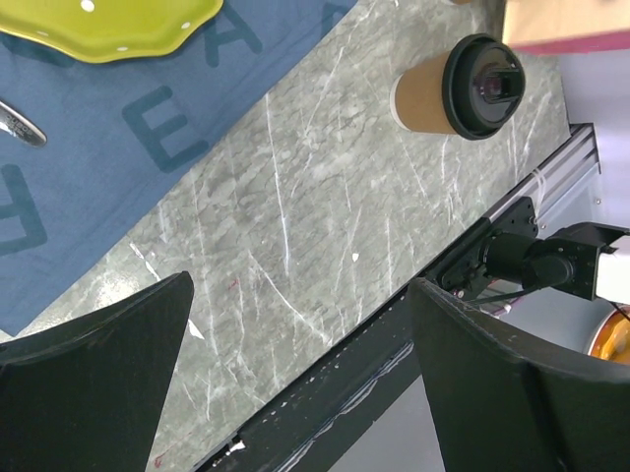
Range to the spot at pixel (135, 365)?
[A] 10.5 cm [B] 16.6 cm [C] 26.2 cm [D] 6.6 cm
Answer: A
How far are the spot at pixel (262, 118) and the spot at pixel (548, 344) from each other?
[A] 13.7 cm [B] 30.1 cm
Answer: B
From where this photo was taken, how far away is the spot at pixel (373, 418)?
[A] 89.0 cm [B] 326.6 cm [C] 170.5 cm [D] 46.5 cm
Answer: D
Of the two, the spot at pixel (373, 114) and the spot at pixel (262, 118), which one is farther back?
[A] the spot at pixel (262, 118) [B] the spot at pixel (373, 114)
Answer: B
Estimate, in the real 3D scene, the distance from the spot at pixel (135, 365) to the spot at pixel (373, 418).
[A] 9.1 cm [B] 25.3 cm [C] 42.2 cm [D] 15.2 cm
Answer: C
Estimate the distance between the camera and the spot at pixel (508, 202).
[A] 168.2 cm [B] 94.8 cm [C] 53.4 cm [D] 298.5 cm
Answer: C
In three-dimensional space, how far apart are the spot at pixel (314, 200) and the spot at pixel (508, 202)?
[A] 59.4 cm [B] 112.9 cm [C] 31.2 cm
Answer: C
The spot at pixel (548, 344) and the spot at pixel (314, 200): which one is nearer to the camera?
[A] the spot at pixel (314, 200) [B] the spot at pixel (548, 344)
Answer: B
